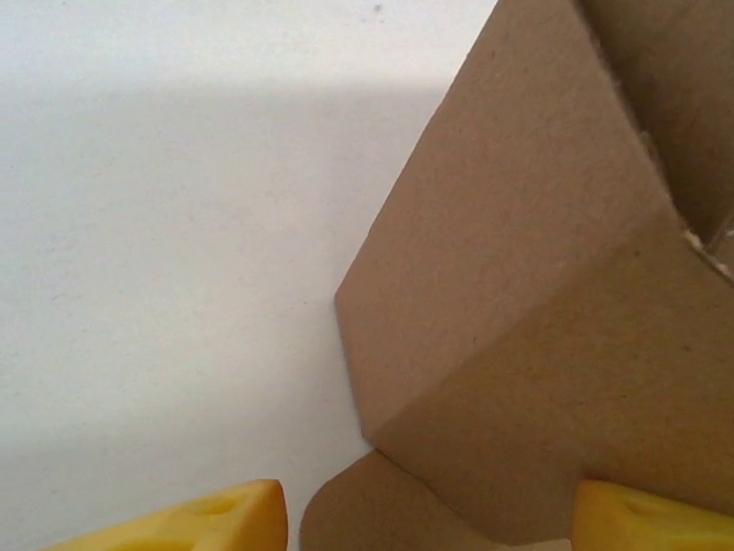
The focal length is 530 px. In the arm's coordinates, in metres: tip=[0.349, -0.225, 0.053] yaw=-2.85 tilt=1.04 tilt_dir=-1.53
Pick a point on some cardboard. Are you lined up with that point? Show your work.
Cardboard: at (542, 332)
Going straight down, the gripper lands at: (378, 532)
Offset right in the picture ≈ 0.000 m
Offset up in the picture ≈ 0.017 m
Picture right, in the arm's axes = (cos(yaw), sin(yaw)) = (cos(-2.85), sin(-2.85)) = (-0.958, -0.287)
Picture up, in the arm's axes = (-sin(yaw), cos(yaw)) = (0.287, -0.958)
Move = offset right · picture right + offset up · picture up = 0.000 · (-0.958, -0.287) + 0.017 · (0.287, -0.958) = (0.005, -0.016) m
Target = tip + move = (0.349, -0.225) + (0.005, -0.016) = (0.354, -0.241) m
Length of the move = √(0.005² + (-0.016)²) = 0.017 m
Lined up (within 0.02 m)? 0.017 < 0.02, so yes
